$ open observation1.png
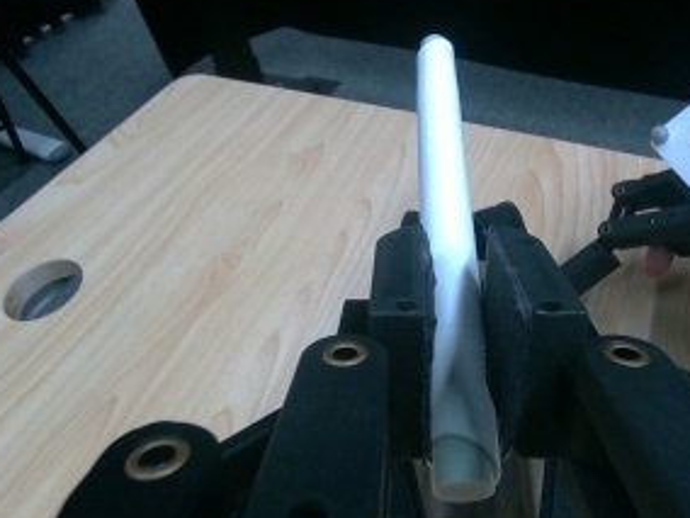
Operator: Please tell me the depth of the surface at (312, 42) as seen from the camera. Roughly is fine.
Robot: Roughly 1626 mm.
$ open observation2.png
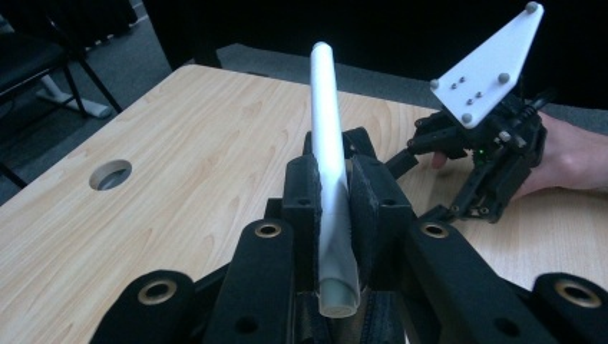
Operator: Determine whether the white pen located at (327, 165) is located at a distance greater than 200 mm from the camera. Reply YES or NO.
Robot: NO
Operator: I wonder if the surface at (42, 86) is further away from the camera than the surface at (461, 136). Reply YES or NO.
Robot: YES
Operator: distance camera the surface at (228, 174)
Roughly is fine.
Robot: Close to 361 mm.
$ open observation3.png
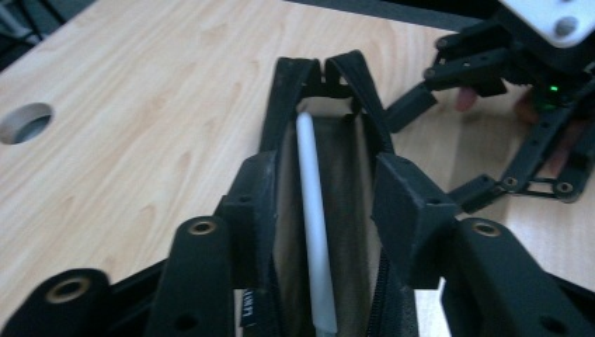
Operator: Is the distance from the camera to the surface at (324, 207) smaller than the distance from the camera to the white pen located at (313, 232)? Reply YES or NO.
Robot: NO
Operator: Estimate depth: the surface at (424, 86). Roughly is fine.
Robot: Roughly 214 mm from the viewpoint.
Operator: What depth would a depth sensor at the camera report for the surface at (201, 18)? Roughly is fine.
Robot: The camera is 346 mm from the surface at (201, 18).
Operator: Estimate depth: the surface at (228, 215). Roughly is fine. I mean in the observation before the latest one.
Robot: Approximately 322 mm.
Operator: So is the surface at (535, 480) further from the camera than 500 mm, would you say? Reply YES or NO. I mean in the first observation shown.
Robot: NO
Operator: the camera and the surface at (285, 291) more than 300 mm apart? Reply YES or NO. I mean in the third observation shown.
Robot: NO
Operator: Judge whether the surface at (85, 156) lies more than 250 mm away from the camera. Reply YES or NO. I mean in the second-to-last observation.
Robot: YES
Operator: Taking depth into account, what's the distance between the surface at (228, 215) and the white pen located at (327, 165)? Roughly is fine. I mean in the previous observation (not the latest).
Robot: Looks like 222 mm.
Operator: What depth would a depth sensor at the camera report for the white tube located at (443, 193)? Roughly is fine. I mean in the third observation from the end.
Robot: The white tube located at (443, 193) sits about 140 mm away.
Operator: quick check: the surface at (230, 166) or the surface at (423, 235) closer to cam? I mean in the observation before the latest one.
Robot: That's the surface at (423, 235).
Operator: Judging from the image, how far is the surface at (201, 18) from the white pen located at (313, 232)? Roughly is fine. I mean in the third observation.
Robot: Roughly 291 mm.
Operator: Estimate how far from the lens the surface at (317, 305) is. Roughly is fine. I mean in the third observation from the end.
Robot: Close to 320 mm.
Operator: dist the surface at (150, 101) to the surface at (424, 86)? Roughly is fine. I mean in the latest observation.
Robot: Looks like 235 mm.
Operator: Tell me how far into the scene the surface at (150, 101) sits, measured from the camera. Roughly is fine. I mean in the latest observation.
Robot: The surface at (150, 101) sits about 281 mm away.
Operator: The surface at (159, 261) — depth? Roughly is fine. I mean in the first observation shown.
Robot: Estimated at 367 mm.
